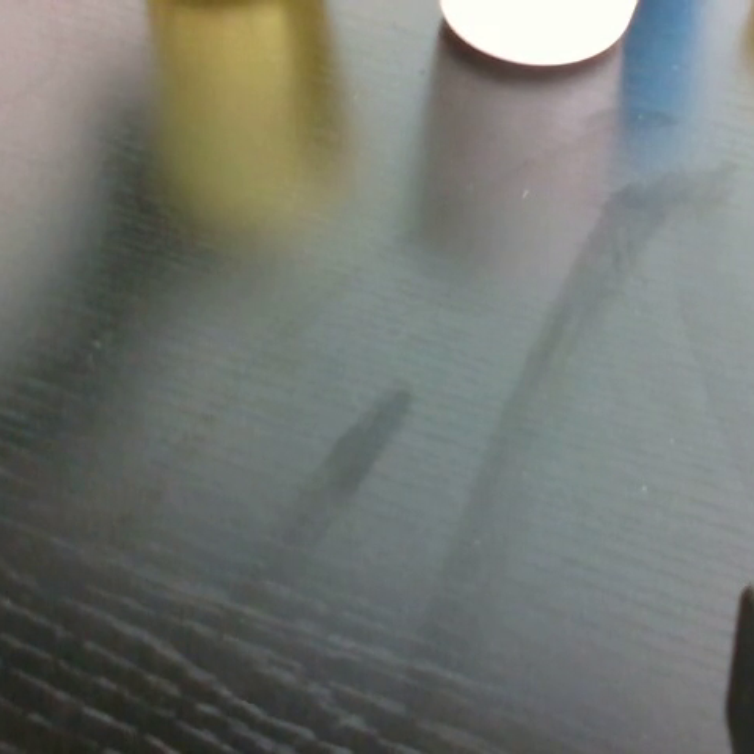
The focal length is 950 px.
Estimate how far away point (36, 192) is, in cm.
24.3
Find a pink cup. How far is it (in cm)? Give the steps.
Location: (539, 29)
Opposite edges: (454, 34), (622, 34)
Apparent size = 622 − 454 = 168 px
Physical size ≈ 5.1 cm
Depth = focal length × physical size / apparent size = 950 × 5.1 / 168 = 28.8 cm
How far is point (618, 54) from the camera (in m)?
0.292
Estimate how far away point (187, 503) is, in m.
0.193
